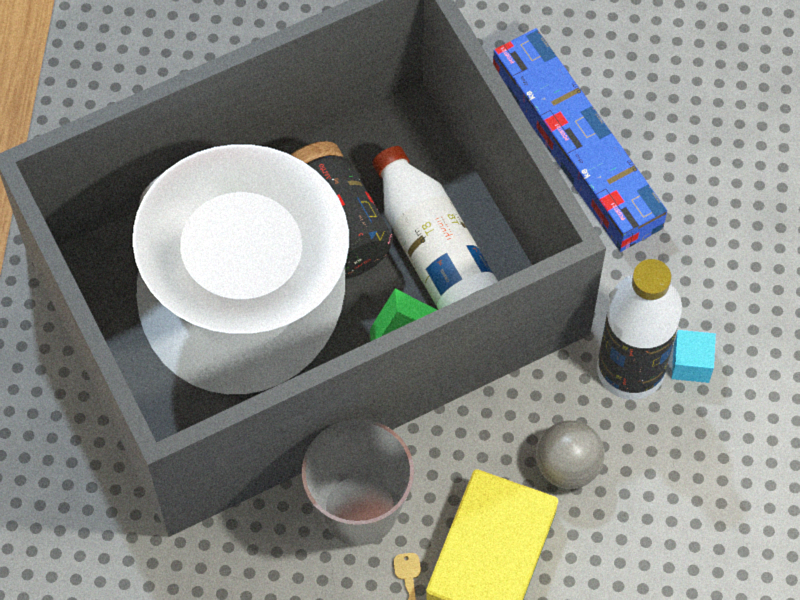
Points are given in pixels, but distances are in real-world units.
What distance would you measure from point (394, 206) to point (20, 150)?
32.6 centimetres

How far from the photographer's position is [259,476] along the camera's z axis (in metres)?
1.87

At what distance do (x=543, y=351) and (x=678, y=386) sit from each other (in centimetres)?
11.9

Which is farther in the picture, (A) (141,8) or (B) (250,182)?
(A) (141,8)

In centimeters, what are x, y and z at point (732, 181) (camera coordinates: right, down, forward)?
(29.6, -10.5, 202.6)

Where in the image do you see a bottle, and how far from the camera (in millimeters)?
[639,331], 1818 millimeters

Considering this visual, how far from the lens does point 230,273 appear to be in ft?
6.09

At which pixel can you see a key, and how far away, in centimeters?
[407,571], 187.1 centimeters

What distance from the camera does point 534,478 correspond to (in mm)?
1909

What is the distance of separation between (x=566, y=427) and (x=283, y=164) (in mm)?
320

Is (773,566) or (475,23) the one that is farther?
(475,23)

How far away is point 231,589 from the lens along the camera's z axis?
1869mm

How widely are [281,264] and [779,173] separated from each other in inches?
18.62

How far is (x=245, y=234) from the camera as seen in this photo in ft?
6.15

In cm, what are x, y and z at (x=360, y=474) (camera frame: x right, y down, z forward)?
(-3.3, 14.6, 190.3)

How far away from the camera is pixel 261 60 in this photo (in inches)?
74.57

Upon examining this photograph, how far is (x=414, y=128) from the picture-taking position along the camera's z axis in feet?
6.71

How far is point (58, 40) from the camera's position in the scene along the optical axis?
6.852 ft
